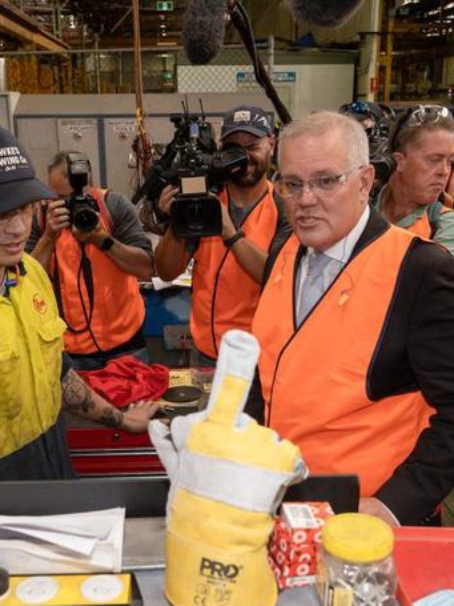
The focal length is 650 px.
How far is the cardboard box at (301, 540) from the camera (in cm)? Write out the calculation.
Opposite edges: (308, 501), (284, 589)
True size ≈ 12.2 cm
Apparent size = sqrt((308 - 284)^2 + (589 - 501)^2) = 91 px
Distance = focal length * true size / apparent size = 650 * 12.2 / 91 = 87.1 cm
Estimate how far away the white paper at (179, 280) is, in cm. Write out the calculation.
Opposite edges: (151, 286), (193, 267)
True size ≈ 32.1 cm
Apparent size = sqrt((193 - 151)^2 + (286 - 267)^2) = 46 px
Distance = focal length * true size / apparent size = 650 * 32.1 / 46 = 453.6 cm
